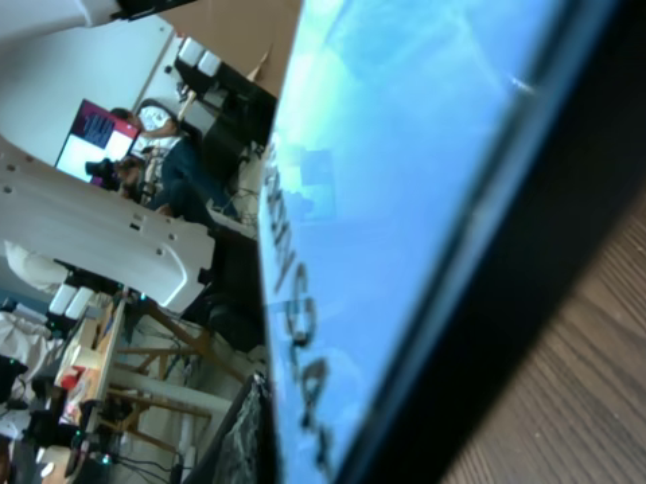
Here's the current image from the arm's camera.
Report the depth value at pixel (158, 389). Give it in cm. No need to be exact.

It's about 200 cm away.

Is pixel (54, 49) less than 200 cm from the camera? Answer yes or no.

no

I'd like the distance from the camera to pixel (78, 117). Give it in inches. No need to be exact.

138 in or so.

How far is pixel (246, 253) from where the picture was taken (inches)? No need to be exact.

It's about 15 in away.

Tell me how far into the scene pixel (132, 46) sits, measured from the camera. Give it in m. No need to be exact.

I'd estimate 3.51 m.

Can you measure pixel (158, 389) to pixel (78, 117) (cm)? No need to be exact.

Close to 262 cm.

